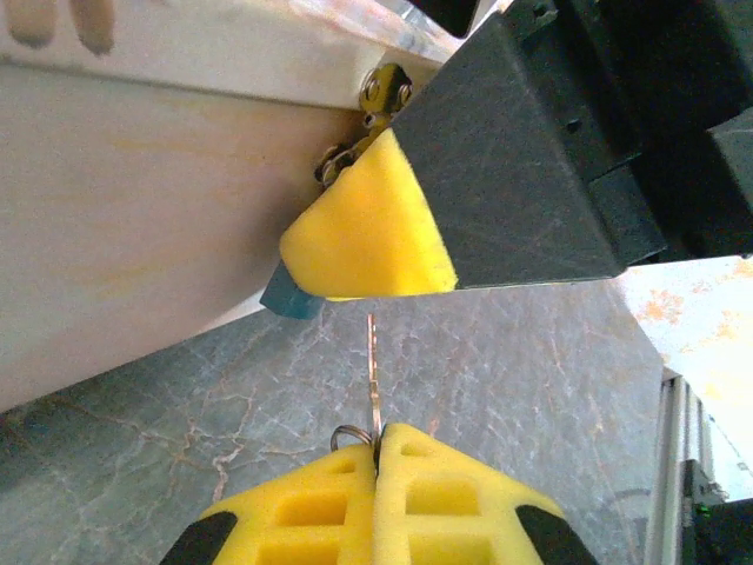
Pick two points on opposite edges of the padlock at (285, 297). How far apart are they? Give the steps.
Physical size: about 1.4 cm
Edges: (269, 281), (309, 319)
Size in pixels = sqrt((309 - 269)^2 + (319 - 281)^2) = 55 px
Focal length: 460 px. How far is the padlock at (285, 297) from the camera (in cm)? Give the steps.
Depth = focal length * physical size / size in pixels = 460 * 1.4 / 55 = 11.7 cm
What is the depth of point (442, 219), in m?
0.09
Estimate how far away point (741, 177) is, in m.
0.08
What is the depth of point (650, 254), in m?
0.10
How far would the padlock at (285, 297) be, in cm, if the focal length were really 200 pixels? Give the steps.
Depth = focal length * physical size / size in pixels = 200 * 1.4 / 55 = 5.1 cm
